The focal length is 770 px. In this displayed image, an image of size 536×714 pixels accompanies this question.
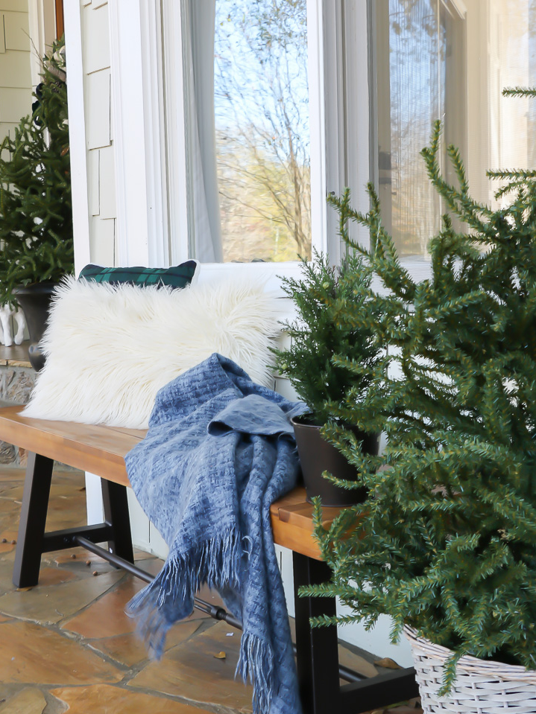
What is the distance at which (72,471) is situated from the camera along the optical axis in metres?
3.85

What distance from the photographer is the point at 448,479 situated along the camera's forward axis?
3.07 ft

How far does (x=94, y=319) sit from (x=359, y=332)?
1189mm

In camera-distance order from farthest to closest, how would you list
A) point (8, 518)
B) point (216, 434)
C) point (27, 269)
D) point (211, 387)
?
point (27, 269) > point (8, 518) > point (211, 387) > point (216, 434)

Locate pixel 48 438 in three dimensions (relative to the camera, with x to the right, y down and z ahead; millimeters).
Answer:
(-573, 214, 2009)

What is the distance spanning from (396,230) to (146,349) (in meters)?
0.73

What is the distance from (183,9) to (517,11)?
1.32 m

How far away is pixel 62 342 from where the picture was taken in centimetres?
225

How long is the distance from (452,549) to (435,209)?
1.16 metres

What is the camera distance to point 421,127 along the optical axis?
1.87 metres

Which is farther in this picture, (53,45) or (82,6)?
(53,45)

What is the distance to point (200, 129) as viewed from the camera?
100 inches

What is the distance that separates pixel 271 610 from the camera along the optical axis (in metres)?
1.29

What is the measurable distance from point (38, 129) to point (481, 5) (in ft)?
10.3

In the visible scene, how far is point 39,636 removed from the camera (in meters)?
2.04

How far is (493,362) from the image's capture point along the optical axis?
93 cm

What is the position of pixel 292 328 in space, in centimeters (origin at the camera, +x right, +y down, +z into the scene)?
(4, -5, 128)

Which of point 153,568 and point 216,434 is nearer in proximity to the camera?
point 216,434

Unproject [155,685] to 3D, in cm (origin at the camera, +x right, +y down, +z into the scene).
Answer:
(-26, 76, 179)

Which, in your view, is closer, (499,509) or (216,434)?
(499,509)

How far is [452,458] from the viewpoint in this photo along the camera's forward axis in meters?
0.89

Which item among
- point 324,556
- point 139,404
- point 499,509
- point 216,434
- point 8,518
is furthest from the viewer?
point 8,518

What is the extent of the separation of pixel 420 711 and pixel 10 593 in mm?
1285
